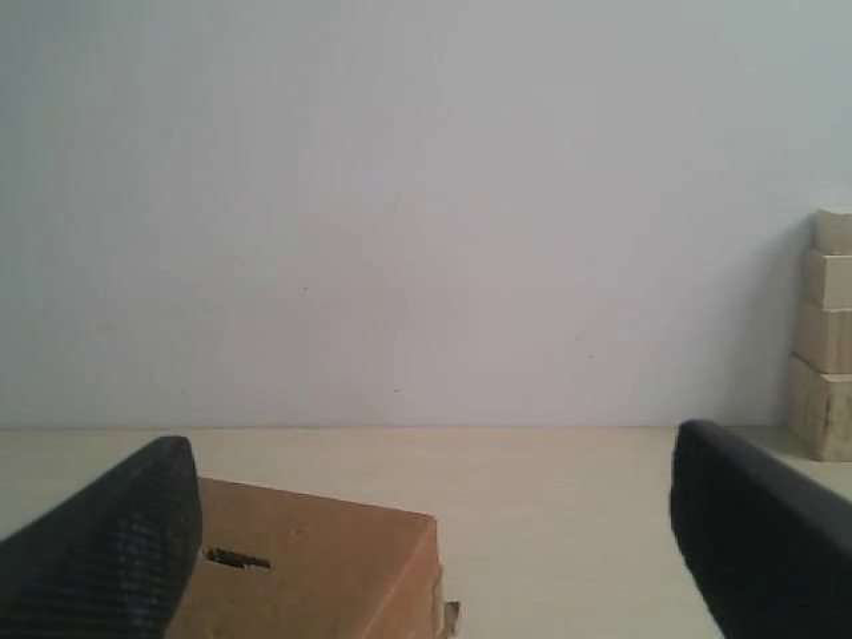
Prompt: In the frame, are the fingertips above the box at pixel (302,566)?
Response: Yes.

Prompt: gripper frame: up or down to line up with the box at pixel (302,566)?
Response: It's down.

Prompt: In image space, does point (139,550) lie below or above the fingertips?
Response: Point (139,550) appears below the fingertips in the shot.

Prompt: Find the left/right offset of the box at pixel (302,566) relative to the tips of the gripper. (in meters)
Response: Just about 0.062 m to the left.

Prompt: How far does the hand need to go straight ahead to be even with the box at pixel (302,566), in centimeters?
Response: About 17.1 cm along the axis.

